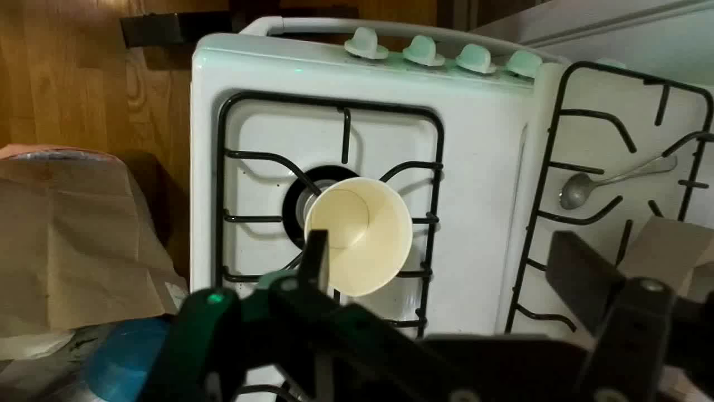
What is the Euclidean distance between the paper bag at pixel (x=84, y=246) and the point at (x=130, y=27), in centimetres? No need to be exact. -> 82 centimeters
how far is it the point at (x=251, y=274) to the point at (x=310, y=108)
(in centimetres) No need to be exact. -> 18 centimeters
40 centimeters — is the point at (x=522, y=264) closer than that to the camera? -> nope
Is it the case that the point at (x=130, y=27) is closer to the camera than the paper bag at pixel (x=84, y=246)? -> nope
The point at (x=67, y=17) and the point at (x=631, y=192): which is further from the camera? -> the point at (x=67, y=17)
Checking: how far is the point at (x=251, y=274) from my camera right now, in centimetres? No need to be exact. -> 44 centimeters
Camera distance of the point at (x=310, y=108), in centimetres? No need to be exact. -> 41 centimeters
